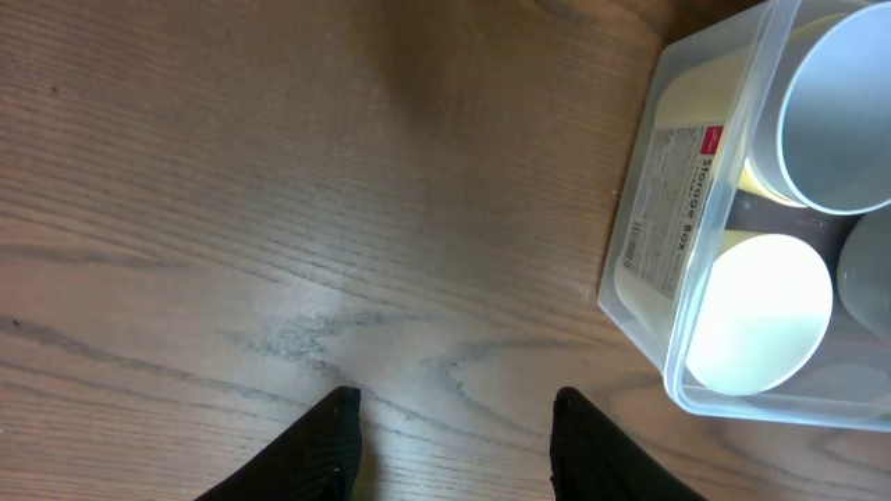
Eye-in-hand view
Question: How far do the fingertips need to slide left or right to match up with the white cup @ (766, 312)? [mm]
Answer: 145 millimetres right

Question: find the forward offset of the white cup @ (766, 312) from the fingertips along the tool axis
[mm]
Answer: 101 millimetres

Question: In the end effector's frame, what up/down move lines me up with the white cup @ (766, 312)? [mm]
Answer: 41 millimetres down

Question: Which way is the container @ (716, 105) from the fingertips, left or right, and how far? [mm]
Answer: 113 millimetres right

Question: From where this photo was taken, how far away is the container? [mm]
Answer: 189 millimetres

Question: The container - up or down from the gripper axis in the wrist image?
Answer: up

